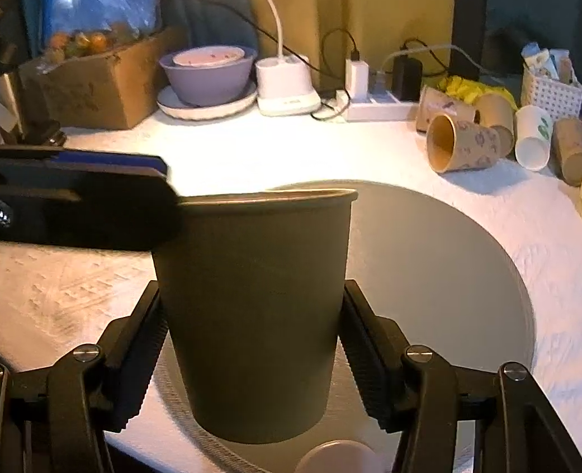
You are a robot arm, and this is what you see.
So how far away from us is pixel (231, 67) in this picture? 19.0 inches.
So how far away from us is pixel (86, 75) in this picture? 16.9 inches.
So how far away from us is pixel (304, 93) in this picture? 21.8 inches.
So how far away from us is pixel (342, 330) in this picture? 4.5 inches.
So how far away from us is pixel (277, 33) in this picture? 19.4 inches.
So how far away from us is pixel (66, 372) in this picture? 2.6 inches.
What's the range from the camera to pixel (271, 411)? 4.1 inches.
